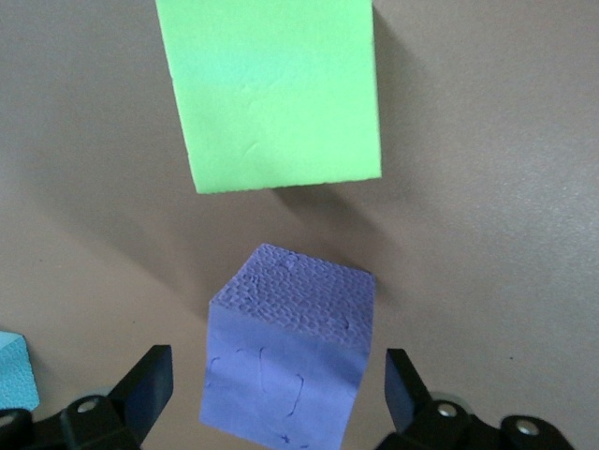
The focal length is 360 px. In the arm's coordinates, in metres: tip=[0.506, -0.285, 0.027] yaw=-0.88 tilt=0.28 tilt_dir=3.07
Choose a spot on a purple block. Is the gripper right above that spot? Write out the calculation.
Purple block: at (291, 361)
Spot straight below the gripper: (279, 366)
Error right in the picture ≈ 0.012 m
Error up in the picture ≈ 0.022 m
Picture right, in the arm's axes = (cos(yaw), sin(yaw)) = (cos(-0.88), sin(-0.88)) = (0.637, -0.771)
Picture up, in the arm's axes = (-sin(yaw), cos(yaw)) = (0.771, 0.637)
Move = error right × picture right + error up × picture up = 0.012 × (0.637, -0.771) + 0.022 × (0.771, 0.637) = (0.025, 0.005) m
Target = tip + move = (0.506, -0.285) + (0.025, 0.005) = (0.531, -0.280) m
Length of the move = √(0.025² + 0.005²) = 0.025 m
Lined up (within 0.02 m)? 0.025 ≥ 0.02, so no
